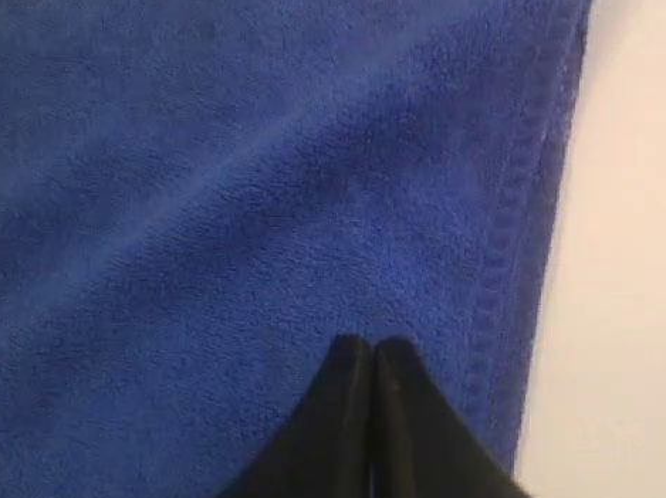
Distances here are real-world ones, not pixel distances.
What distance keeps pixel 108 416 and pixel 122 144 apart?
0.068 meters

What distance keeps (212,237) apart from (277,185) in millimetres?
20

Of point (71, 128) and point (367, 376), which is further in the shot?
point (71, 128)

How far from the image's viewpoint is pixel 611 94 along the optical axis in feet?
0.494

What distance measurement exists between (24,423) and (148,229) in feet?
0.182

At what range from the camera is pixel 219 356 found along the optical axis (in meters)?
0.168

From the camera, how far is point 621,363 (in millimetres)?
145

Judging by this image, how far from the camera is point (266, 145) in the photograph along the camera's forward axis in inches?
6.62

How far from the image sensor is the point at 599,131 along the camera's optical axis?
0.494 ft

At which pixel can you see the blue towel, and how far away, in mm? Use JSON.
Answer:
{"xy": [203, 180], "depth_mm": 173}

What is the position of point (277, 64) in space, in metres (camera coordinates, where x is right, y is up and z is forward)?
(-0.014, 0.047, 0.176)

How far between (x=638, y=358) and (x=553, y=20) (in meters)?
0.076

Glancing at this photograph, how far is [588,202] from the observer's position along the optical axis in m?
0.150

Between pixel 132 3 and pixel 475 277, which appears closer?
pixel 475 277

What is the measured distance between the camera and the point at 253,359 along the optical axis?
16.5 centimetres

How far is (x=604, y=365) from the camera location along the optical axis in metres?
0.146

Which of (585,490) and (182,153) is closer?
(585,490)

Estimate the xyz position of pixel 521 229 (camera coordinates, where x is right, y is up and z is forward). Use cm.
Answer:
(4.1, 0.4, 15.2)
